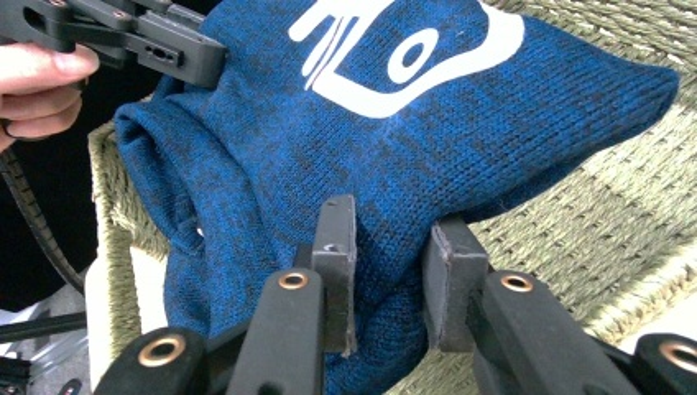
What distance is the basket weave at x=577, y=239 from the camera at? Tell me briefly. Roughly 8.5 inches.
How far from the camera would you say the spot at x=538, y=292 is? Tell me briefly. It's roughly 2.6 inches from the lens.
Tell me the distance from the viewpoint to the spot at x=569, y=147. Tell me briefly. 3.1 inches from the camera.
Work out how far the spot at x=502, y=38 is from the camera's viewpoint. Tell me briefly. Close to 3.4 inches.
